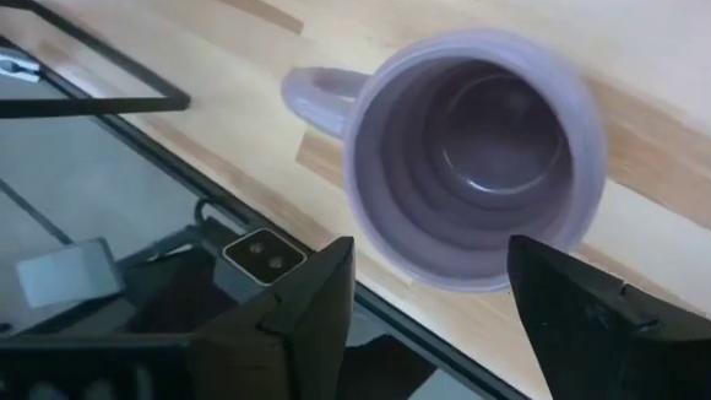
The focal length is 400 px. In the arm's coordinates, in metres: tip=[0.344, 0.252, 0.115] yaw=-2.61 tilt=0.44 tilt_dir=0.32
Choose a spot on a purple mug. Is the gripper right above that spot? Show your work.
Purple mug: at (472, 153)
Spot straight below the gripper: (505, 164)
Offset right in the image: about -0.017 m
Offset up in the image: about 0.004 m
Image right, in the arm's axes = (cos(yaw), sin(yaw)) = (cos(-2.61), sin(-2.61)) = (-0.862, -0.507)
Image up, in the arm's axes = (-sin(yaw), cos(yaw)) = (0.507, -0.862)
Move = offset right * image right + offset up * image up = -0.017 * (-0.862, -0.507) + 0.004 * (0.507, -0.862) = (0.017, 0.005) m
New position = tip + move = (0.344, 0.252) + (0.017, 0.005) = (0.361, 0.257) m
Distance to move = sqrt(0.017^2 + 0.005^2) = 0.018 m
Lined up (within 0.02 m)? 0.018 < 0.02, so yes
